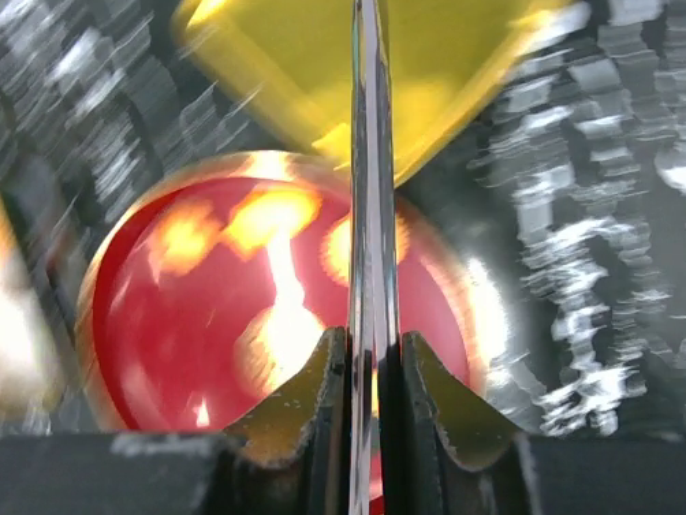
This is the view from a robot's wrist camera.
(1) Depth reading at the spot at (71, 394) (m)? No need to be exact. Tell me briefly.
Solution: It's roughly 0.47 m from the lens.
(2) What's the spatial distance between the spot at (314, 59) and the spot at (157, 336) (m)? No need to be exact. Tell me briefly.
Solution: 0.24 m or so.
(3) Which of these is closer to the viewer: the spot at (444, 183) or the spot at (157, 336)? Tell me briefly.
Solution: The spot at (444, 183) is closer.
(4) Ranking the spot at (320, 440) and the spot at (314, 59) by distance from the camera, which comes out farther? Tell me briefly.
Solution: I think the spot at (314, 59).
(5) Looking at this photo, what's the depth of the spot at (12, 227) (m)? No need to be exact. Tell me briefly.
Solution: It's roughly 0.42 m from the lens.
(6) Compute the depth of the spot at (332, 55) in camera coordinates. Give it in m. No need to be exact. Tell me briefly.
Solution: Depth: 0.35 m.
